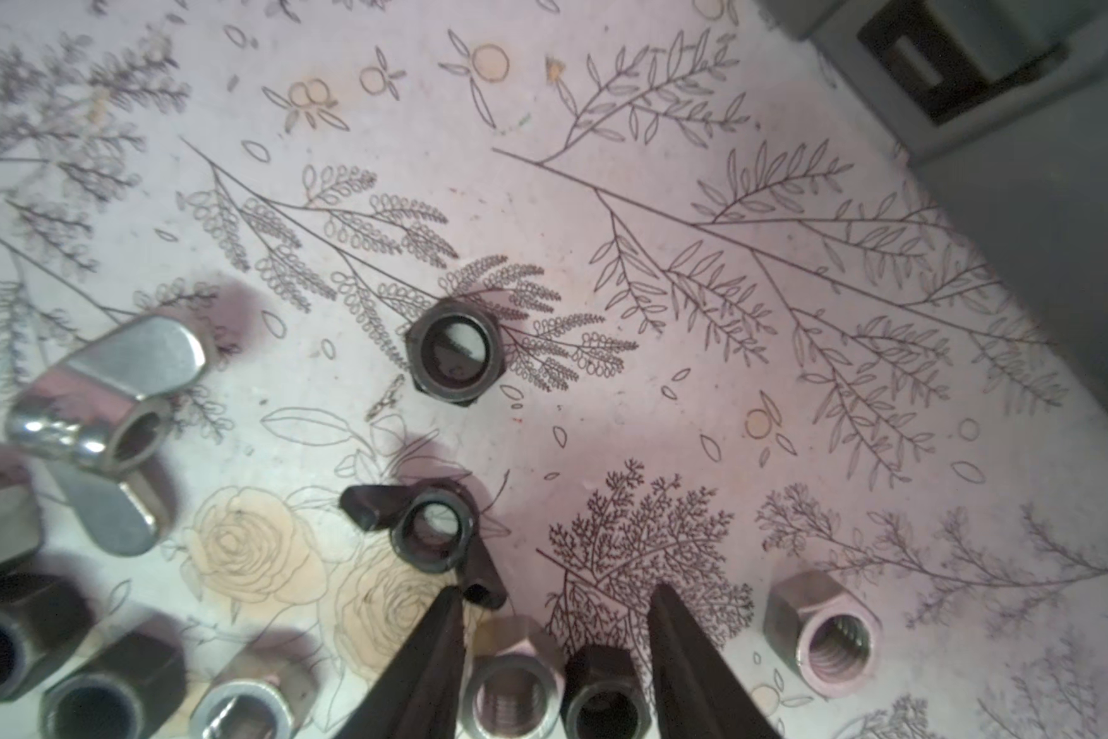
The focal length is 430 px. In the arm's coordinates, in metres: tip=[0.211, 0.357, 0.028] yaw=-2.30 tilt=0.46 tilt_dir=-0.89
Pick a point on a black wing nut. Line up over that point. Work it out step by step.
Black wing nut: pixel (429, 531)
Where the gripper would land: (547, 576)
Gap right in the image ~ -0.030 m
Gap up in the image ~ 0.012 m
Image right, in the arm's axes = (cos(yaw), sin(yaw)) = (cos(-2.30), sin(-2.30)) = (-0.666, -0.746)
Image up, in the arm's axes = (-sin(yaw), cos(yaw)) = (0.746, -0.666)
Move = gap right * image right + gap up * image up = -0.030 * (-0.666, -0.746) + 0.012 * (0.746, -0.666) = (0.029, 0.014) m
New position = tip + move = (0.211, 0.357) + (0.029, 0.014) = (0.240, 0.371) m
Length of the move = sqrt(0.029**2 + 0.014**2) = 0.032 m
Already lined up (within 0.02 m)? 0.032 >= 0.02, so no
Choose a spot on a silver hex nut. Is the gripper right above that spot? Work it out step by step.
Silver hex nut: pixel (512, 696)
Where the gripper would land: (547, 576)
Gap right in the image ~ -0.009 m
Gap up in the image ~ -0.024 m
Image right, in the arm's axes = (cos(yaw), sin(yaw)) = (cos(-2.30), sin(-2.30)) = (-0.666, -0.746)
Image up, in the arm's axes = (-sin(yaw), cos(yaw)) = (0.746, -0.666)
Move = gap right * image right + gap up * image up = -0.009 * (-0.666, -0.746) + (-0.024) * (0.746, -0.666) = (-0.012, 0.023) m
New position = tip + move = (0.211, 0.357) + (-0.012, 0.023) = (0.199, 0.380) m
Length of the move = sqrt((-0.012)**2 + 0.023**2) = 0.026 m
Lined up (within 0.02 m)? 0.026 >= 0.02, so no
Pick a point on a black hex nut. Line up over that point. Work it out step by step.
Black hex nut: pixel (604, 700)
Where the gripper would land: (547, 576)
Gap right in the image ~ 0.013 m
Gap up in the image ~ -0.027 m
Image right, in the arm's axes = (cos(yaw), sin(yaw)) = (cos(-2.30), sin(-2.30)) = (-0.666, -0.746)
Image up, in the arm's axes = (-sin(yaw), cos(yaw)) = (0.746, -0.666)
Move = gap right * image right + gap up * image up = 0.013 * (-0.666, -0.746) + (-0.027) * (0.746, -0.666) = (-0.029, 0.008) m
New position = tip + move = (0.211, 0.357) + (-0.029, 0.008) = (0.182, 0.365) m
Length of the move = sqrt((-0.029)**2 + 0.008**2) = 0.030 m
Already lined up (within 0.02 m)? 0.030 >= 0.02, so no
